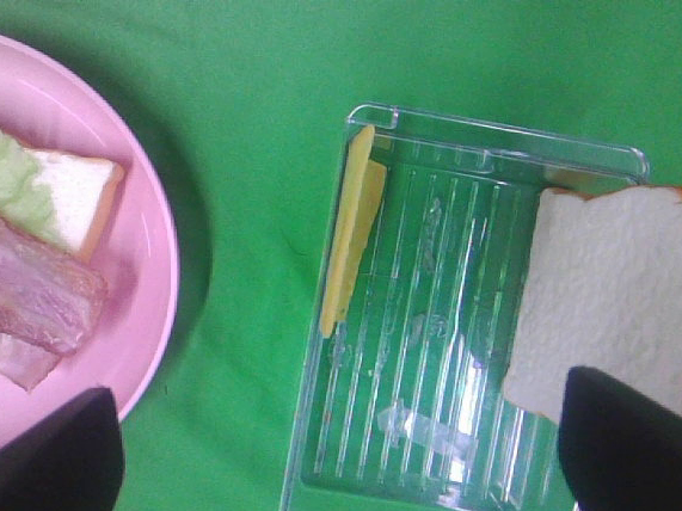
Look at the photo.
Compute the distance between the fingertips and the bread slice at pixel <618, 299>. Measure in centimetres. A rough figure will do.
15 centimetres

